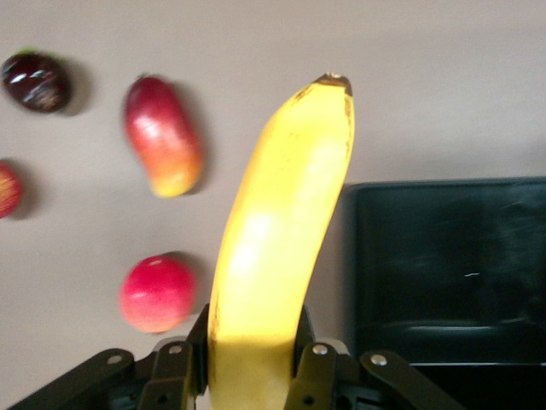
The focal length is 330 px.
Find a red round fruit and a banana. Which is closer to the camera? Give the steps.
Red round fruit: at (159, 293), depth ≈ 33.0 cm
Banana: at (277, 264), depth ≈ 11.8 cm
Depths: 11.8 < 33.0
Closer: banana
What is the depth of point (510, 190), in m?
0.355
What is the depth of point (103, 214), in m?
0.386
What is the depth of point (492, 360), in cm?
38.6
